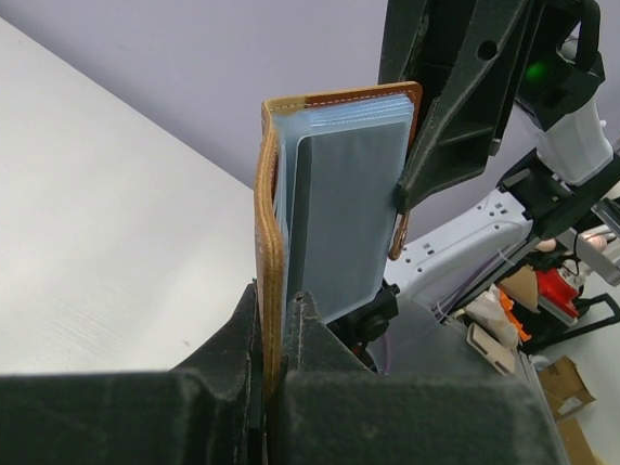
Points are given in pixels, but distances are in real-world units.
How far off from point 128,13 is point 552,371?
8.594 feet

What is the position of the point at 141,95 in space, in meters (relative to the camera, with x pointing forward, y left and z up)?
(0.781, 0.309, 0.251)

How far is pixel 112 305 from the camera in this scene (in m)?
0.457

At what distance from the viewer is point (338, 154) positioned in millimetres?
148

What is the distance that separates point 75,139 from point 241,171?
29.5 cm

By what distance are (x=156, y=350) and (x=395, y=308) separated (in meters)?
0.281

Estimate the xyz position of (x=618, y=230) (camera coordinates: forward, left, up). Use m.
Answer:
(0.587, -0.430, 0.003)

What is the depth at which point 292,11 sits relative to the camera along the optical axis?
2.226 feet

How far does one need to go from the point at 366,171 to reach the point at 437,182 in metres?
0.061

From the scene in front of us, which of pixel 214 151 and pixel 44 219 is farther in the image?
pixel 214 151

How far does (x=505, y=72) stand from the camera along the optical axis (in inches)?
8.12

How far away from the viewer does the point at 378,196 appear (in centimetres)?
17.4

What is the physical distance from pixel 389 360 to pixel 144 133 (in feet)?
1.837

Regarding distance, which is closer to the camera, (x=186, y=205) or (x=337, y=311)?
(x=337, y=311)

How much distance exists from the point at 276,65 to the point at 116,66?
0.294 metres

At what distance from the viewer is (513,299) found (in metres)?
1.010

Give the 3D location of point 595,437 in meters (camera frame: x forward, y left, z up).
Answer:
(2.120, -1.462, -1.047)

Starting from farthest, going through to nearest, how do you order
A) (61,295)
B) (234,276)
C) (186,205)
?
(186,205) > (234,276) > (61,295)

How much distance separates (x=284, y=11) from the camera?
2.232 feet

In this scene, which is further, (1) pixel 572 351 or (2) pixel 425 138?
(1) pixel 572 351

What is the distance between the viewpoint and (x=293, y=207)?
5.80 inches

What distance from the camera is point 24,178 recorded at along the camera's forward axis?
0.510 meters

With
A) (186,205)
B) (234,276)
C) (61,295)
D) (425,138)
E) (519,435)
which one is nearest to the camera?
(519,435)
